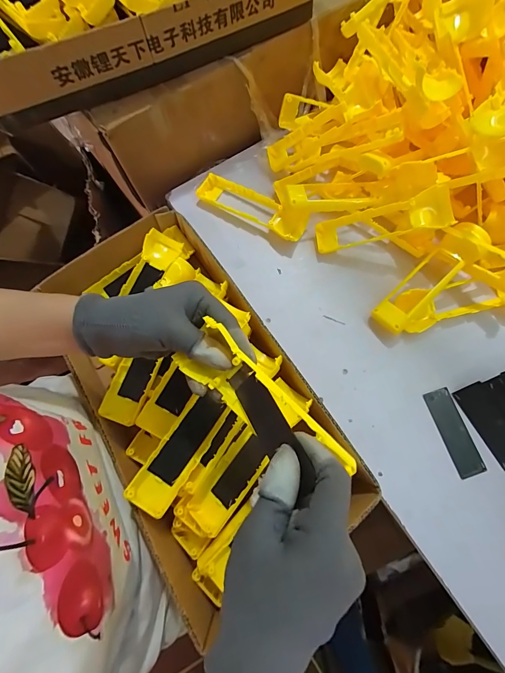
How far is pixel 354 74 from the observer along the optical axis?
405mm

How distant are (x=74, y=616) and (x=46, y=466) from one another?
0.285ft

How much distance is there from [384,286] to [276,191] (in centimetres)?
20.6

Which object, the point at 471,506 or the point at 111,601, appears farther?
the point at 471,506

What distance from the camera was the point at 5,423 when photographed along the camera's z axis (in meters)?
0.231

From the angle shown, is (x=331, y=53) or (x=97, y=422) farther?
(x=331, y=53)

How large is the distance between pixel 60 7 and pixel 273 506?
50.5 cm

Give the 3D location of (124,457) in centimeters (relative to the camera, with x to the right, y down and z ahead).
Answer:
(-13.7, 12.4, 37.2)

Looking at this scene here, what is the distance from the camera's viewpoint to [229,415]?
13.77 inches

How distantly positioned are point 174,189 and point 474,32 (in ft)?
1.399

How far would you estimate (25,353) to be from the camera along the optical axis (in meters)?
0.296

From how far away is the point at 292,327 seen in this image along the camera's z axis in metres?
0.408

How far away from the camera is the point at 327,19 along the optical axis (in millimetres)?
405

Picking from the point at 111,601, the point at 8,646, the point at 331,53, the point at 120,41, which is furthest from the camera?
the point at 331,53

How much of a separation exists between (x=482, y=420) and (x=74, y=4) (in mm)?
627

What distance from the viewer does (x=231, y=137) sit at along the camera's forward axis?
0.452m

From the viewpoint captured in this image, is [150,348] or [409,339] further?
[409,339]

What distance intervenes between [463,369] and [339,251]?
0.211m

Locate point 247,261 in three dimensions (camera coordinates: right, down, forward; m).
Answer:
(-0.005, -0.112, 0.435)

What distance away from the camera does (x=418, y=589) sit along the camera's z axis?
508mm

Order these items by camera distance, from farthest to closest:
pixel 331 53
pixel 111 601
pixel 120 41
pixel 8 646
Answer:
pixel 331 53 → pixel 120 41 → pixel 111 601 → pixel 8 646

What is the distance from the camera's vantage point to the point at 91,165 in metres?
0.569

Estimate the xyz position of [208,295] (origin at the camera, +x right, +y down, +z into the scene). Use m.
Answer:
(-0.036, -0.039, 0.267)
